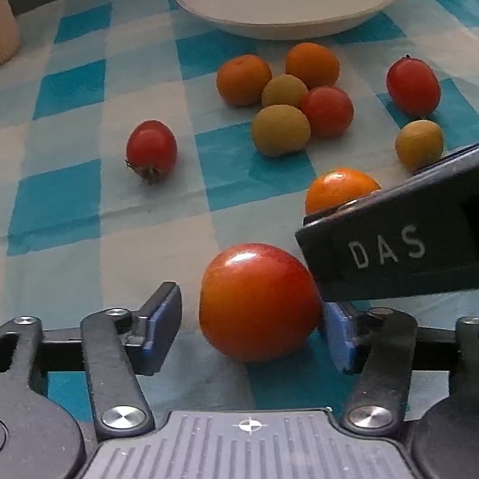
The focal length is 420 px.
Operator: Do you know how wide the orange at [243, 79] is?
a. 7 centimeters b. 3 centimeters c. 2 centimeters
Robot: b. 3 centimeters
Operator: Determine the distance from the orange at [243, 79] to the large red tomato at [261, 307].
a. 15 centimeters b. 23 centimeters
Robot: a. 15 centimeters
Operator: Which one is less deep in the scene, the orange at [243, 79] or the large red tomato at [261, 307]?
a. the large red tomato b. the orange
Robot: a. the large red tomato
